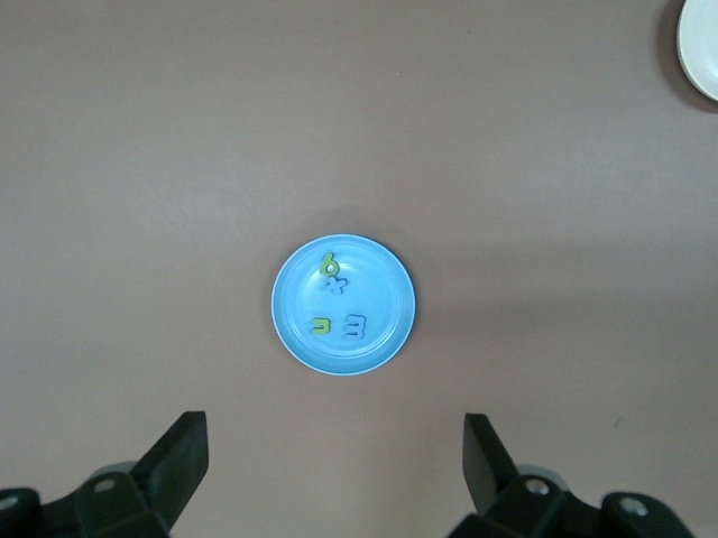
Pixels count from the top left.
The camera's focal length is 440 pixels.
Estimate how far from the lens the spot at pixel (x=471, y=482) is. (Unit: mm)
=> 136 mm
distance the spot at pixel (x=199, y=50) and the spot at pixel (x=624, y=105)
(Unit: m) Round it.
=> 0.59 m
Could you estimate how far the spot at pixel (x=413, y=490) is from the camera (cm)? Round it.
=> 66 cm
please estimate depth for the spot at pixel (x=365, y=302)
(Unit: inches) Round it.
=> 25 in
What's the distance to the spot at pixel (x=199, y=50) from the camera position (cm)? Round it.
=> 59 cm
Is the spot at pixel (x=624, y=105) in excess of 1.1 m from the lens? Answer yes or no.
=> No
